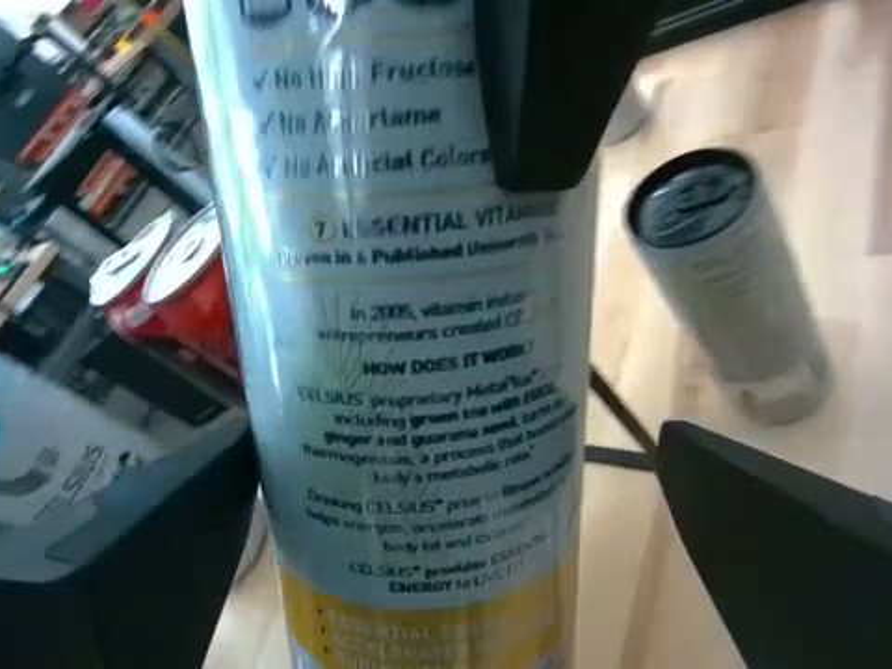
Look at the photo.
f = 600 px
Q1. which direction should the robot hand go, and how much, to face the can seen at 708,235 straight on
Answer in meters.
A1. Just 0.109 m right and 0.014 m up.

Q2. remaining TCP advance to the can seen at 708,235? Answer in meters.
A2. 0.141 m along the approach axis.

